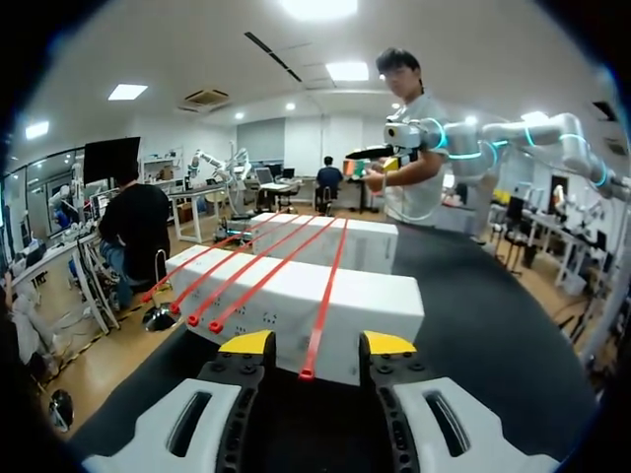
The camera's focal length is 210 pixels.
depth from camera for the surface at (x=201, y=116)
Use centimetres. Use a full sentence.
The estimated depth of the surface at (x=201, y=116) from the camera is 374.9 cm.

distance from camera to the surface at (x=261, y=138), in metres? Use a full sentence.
The estimated depth of the surface at (x=261, y=138) from the camera is 5.213 m.

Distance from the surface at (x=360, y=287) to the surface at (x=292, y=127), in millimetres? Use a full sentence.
A straight line from the surface at (x=292, y=127) to the surface at (x=360, y=287) would be 5732 mm long.

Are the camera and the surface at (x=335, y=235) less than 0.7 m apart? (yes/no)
yes

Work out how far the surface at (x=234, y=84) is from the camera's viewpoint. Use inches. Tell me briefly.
The surface at (x=234, y=84) sits 102.3 in from the camera.

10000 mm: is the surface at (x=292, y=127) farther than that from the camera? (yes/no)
no

